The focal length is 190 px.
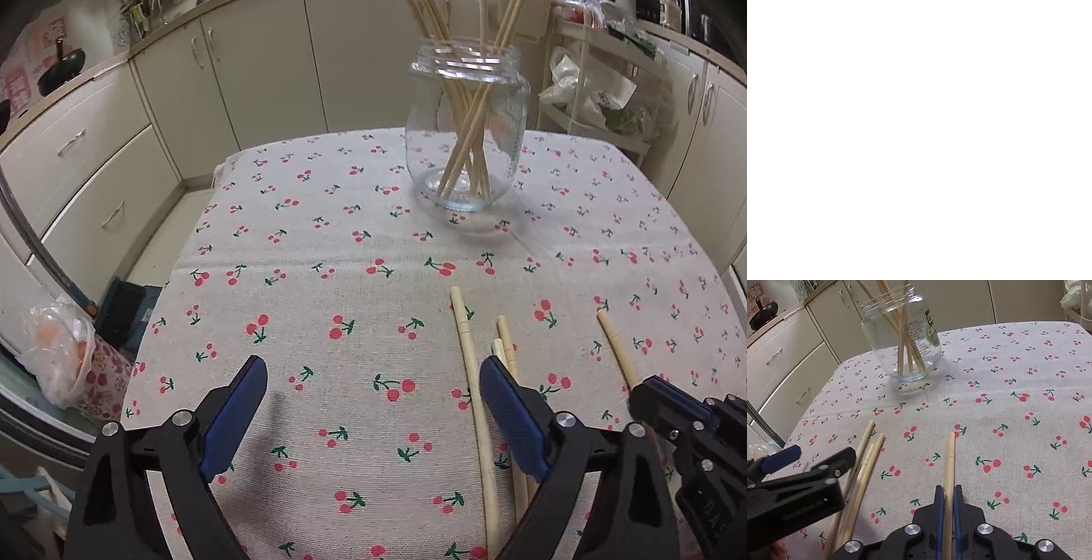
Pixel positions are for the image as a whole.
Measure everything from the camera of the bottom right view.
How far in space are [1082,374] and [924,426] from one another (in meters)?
0.18

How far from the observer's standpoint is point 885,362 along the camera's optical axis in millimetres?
235

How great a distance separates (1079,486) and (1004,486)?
2.15 inches

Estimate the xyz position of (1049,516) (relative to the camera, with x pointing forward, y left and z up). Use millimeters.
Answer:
(86, -77, -57)

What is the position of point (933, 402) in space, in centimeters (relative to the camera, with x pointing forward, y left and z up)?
(20.4, -1.5, 1.8)

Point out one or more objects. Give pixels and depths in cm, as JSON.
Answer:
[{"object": "jar", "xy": [905, 338], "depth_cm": 20.6}]

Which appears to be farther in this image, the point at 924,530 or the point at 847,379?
the point at 847,379

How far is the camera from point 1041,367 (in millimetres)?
183

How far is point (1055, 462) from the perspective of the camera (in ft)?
0.36

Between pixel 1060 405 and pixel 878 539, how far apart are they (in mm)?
188

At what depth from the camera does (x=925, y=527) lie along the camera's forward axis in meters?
0.08

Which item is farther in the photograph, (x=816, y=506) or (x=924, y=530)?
(x=816, y=506)

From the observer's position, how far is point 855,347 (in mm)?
1242

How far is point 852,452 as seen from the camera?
0.17m

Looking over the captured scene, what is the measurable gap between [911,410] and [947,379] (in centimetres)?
6.0

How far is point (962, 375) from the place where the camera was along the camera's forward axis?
22.2 cm

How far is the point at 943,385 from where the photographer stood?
0.22 meters

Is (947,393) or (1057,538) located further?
(947,393)
